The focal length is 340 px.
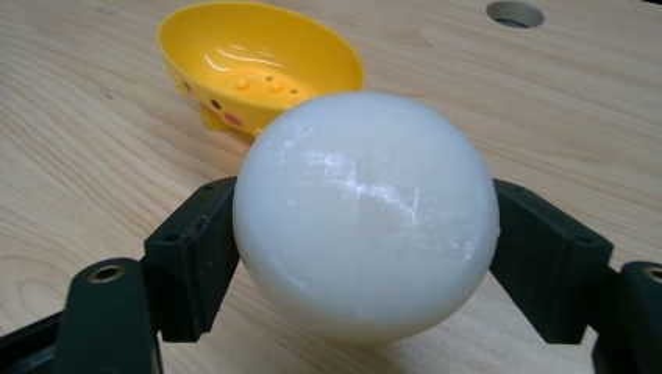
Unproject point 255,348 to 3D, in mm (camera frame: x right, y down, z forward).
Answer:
(-31, 68, 141)

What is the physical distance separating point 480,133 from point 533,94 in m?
0.061

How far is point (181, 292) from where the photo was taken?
0.218ft

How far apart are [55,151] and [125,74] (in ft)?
0.262

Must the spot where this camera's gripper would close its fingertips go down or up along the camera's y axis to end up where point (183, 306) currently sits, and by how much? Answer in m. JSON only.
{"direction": "down", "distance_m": 0.017}

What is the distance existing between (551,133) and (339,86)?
141mm

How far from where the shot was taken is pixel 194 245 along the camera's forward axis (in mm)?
67

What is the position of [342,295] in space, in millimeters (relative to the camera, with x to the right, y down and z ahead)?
(2, 22, 67)

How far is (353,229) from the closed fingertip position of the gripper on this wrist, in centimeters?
4.2

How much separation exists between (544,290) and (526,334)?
0.091m

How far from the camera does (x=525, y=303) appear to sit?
78mm

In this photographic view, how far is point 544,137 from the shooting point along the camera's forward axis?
21.1 centimetres

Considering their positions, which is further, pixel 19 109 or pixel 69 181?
pixel 19 109

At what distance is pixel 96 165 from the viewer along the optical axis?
0.657 ft

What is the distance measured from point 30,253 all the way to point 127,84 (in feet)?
0.438

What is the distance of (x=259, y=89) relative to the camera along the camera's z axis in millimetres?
195

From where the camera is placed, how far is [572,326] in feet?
0.229

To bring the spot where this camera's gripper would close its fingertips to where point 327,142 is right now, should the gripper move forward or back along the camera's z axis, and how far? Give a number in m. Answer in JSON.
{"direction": "back", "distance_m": 0.034}

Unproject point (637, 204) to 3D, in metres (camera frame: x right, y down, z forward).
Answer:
(0.166, 0.010, 0.182)

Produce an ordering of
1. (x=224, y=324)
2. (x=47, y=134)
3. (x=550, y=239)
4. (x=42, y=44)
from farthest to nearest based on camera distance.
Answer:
(x=42, y=44) → (x=47, y=134) → (x=224, y=324) → (x=550, y=239)

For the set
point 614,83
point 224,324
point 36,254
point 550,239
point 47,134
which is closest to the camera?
point 550,239

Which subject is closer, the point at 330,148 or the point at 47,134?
the point at 330,148

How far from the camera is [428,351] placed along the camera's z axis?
14.0 cm

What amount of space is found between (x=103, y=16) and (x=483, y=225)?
369 mm

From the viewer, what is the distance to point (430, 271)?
6.9 cm

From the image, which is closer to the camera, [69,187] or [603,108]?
[69,187]

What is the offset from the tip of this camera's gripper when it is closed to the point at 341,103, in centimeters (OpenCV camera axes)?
(-0.6, -2.7, -2.7)
